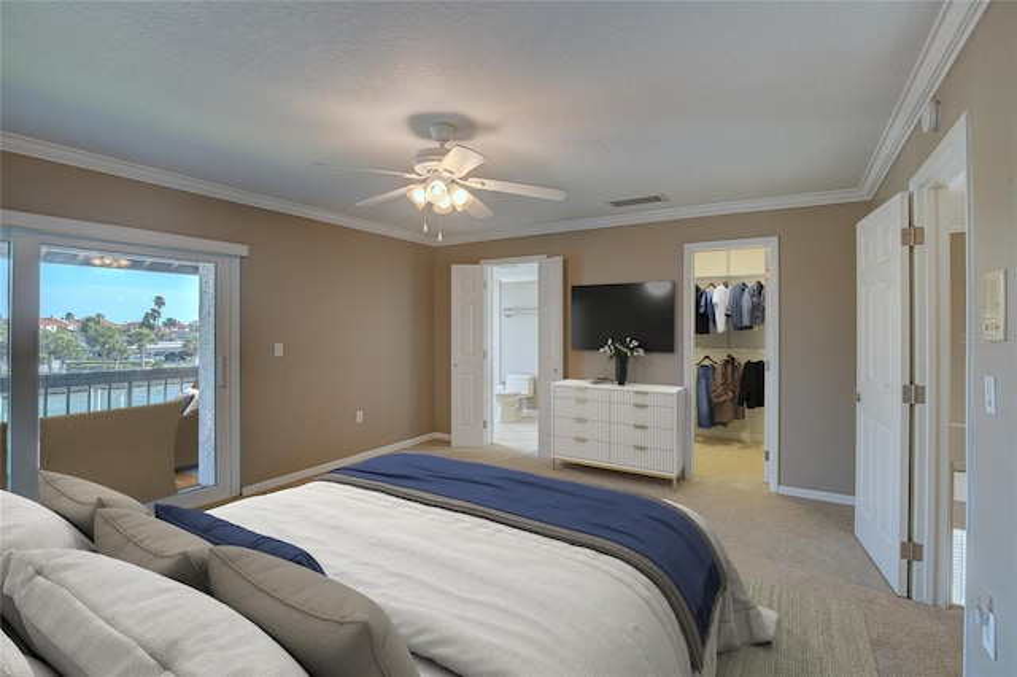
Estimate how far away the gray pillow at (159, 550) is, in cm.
117.7
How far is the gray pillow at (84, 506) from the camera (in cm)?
146.2
